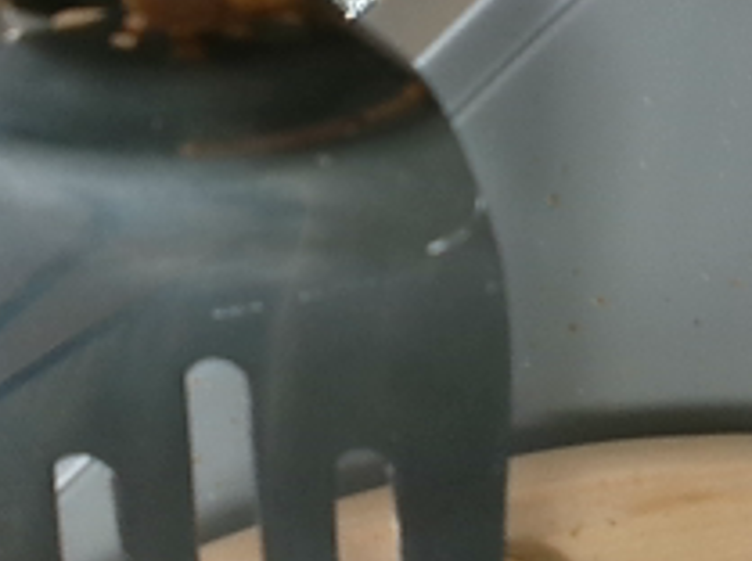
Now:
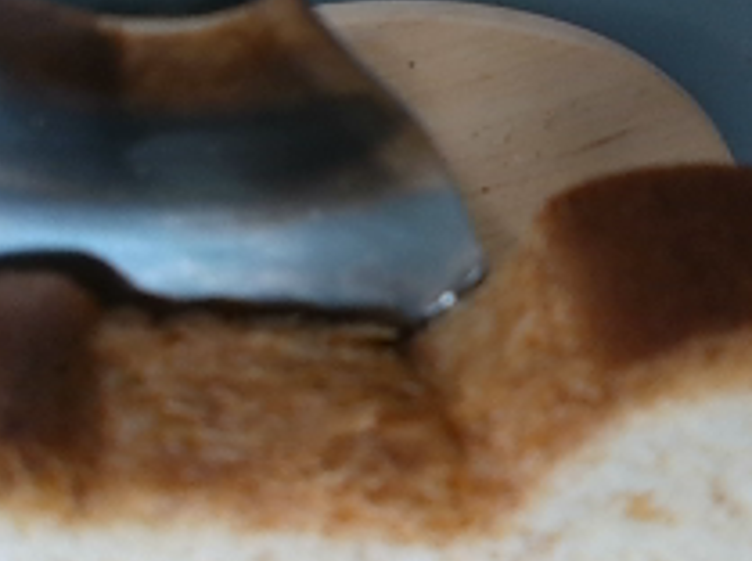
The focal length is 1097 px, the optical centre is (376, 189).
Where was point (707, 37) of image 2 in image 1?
out of view
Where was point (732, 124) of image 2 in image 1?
out of view
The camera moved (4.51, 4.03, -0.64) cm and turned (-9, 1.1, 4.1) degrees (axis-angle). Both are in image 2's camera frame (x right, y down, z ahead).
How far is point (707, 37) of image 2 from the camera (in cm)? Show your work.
In image 1: out of view, so can't triangulate
Depth by eye: about 18.6 cm
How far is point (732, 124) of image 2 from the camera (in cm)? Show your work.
In image 1: out of view, so can't triangulate
Depth by eye: about 19.4 cm
